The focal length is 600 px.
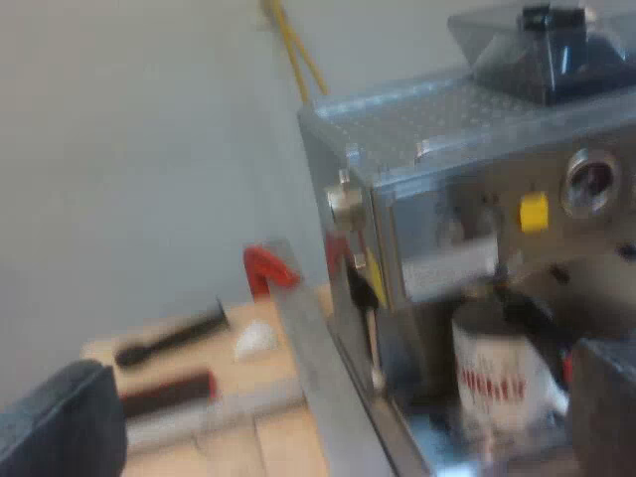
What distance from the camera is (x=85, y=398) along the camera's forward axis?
0.11 meters

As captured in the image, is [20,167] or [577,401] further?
[20,167]

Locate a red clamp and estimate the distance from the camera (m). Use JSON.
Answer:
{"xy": [264, 268], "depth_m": 0.897}

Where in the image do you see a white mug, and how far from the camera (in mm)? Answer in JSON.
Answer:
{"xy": [492, 384], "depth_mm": 501}

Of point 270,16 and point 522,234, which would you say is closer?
point 522,234

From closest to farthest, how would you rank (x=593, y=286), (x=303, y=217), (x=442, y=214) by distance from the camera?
(x=442, y=214) → (x=593, y=286) → (x=303, y=217)

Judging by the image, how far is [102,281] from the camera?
1077mm

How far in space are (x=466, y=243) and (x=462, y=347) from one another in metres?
0.13

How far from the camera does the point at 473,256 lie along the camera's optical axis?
1.351 ft

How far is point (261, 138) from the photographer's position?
102.0 centimetres

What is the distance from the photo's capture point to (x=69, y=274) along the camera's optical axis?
1.06m

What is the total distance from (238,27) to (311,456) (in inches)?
25.83

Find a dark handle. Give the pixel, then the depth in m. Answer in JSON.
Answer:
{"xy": [531, 324], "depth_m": 0.423}

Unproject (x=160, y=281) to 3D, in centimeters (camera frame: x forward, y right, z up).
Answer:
(109.3, -29.9, -5.1)

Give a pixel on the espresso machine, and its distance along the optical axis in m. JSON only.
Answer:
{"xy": [448, 149], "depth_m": 0.390}

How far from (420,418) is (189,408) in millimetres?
274

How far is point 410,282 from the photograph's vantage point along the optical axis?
40.8 cm

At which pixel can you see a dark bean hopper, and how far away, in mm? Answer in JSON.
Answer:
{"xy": [542, 45], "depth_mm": 475}

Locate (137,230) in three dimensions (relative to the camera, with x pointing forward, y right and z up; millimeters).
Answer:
(1046, -326, 41)

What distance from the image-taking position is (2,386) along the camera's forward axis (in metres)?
1.11

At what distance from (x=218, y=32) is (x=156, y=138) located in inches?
7.70

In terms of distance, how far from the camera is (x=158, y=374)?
2.554 feet
